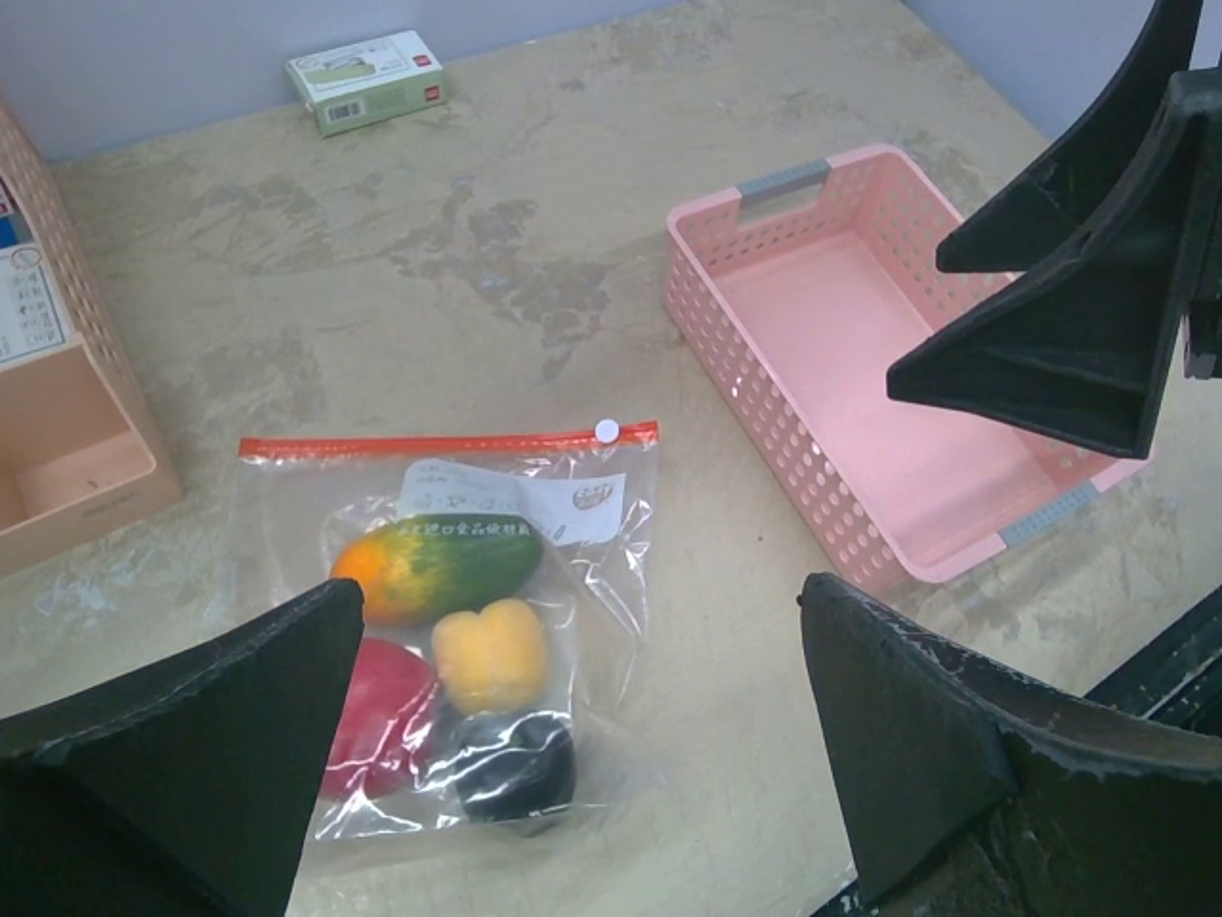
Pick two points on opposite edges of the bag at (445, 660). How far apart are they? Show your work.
Actual size: about 23.2 cm
Endpoints: (439, 439), (450, 827)
Size in pixels = sqrt((450 - 439)^2 + (827 - 439)^2) = 388 px
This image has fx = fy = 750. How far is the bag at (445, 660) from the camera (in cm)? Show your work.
Depth = focal length * actual size / size in pixels = 750 * 23.2 / 388 = 44.8 cm
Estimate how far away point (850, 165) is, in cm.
55.1
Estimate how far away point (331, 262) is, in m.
0.549
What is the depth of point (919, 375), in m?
0.247
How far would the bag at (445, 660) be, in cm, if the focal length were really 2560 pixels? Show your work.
Depth = focal length * actual size / size in pixels = 2560 * 23.2 / 388 = 153.1 cm
